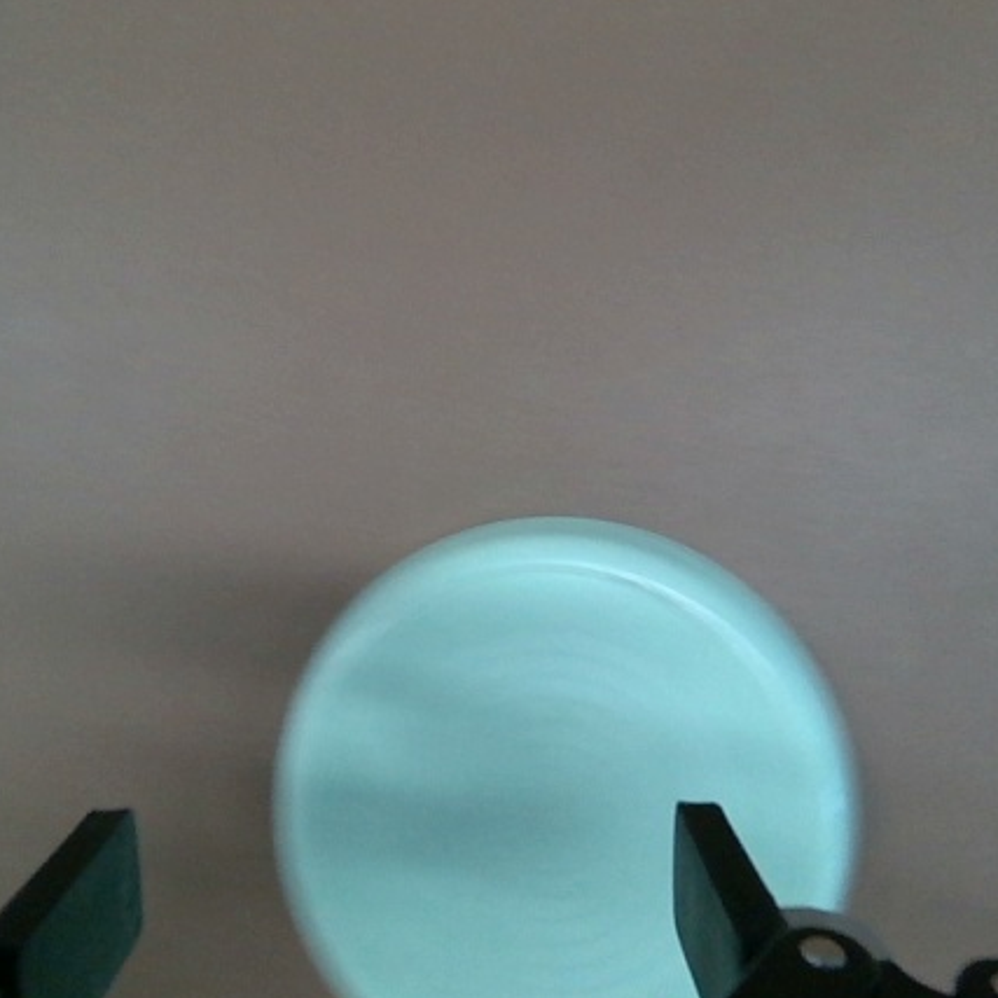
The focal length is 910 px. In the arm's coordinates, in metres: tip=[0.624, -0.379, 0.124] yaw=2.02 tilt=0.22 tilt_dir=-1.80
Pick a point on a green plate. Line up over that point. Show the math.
Green plate: at (566, 765)
Going straight down, the gripper lands at: (502, 699)
Error right in the image ≈ 0.020 m
Error up in the image ≈ -0.020 m
Image right, in the arm's axes = (cos(yaw), sin(yaw)) = (cos(2.02), sin(2.02)) = (-0.434, 0.901)
Image up, in the arm's axes = (-sin(yaw), cos(yaw)) = (-0.901, -0.434)
Move = error right × image right + error up × image up = 0.020 × (-0.434, 0.901) + (-0.020) × (-0.901, -0.434) = (0.009, 0.027) m
New position = tip + move = (0.624, -0.379) + (0.009, 0.027) = (0.633, -0.352) m
Distance to move = √(0.009² + 0.027²) = 0.028 m
Lined up to begin with (within 0.02 m)? 0.028 ≥ 0.02, so no
